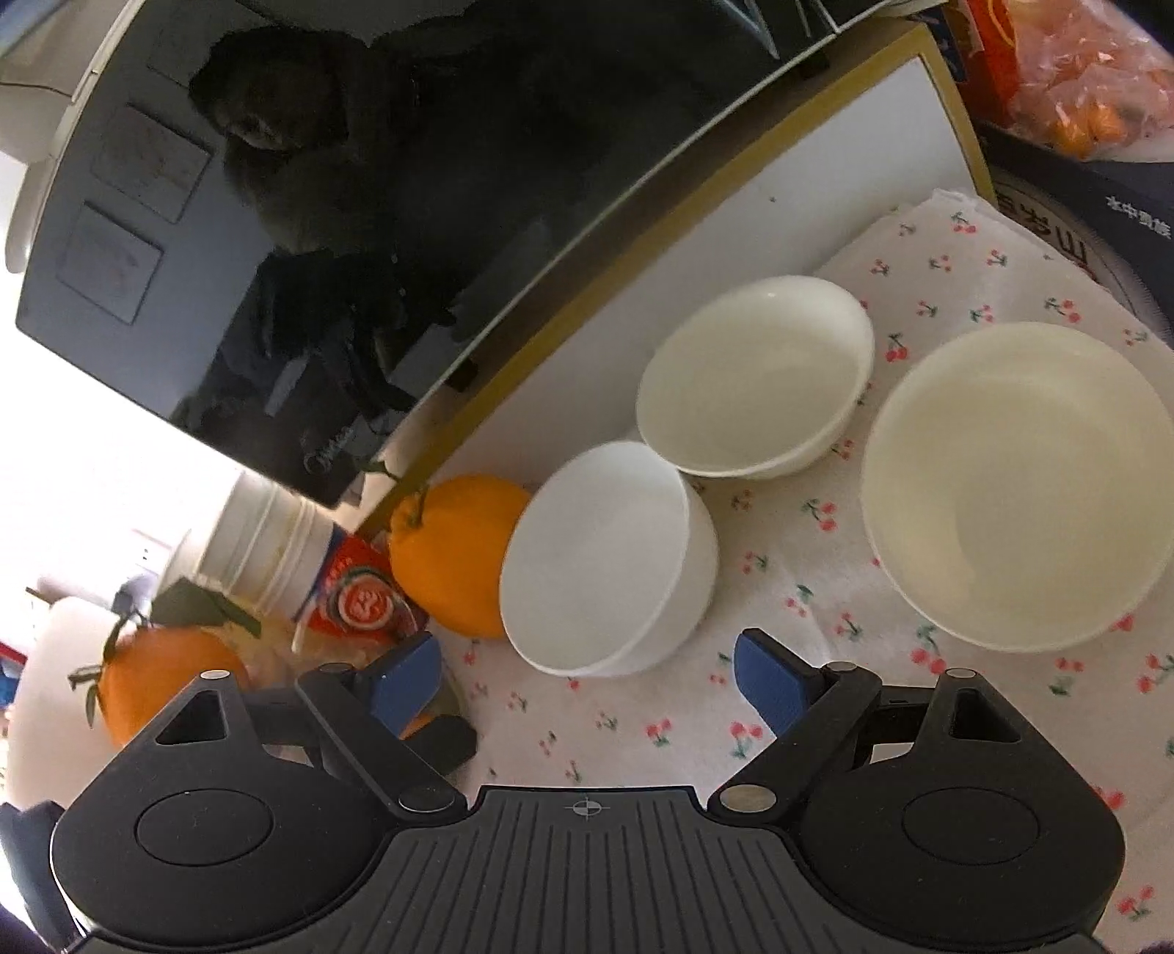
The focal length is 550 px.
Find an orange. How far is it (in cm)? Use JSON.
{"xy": [459, 558], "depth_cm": 27.3}
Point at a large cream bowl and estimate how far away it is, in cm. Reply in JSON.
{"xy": [1021, 485], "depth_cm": 16.0}
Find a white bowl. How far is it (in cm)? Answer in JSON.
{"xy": [610, 558], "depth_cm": 27.0}
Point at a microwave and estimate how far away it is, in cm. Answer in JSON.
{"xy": [353, 221], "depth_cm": 19.3}
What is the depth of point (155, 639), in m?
0.218
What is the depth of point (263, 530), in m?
0.296
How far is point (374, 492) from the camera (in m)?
0.371
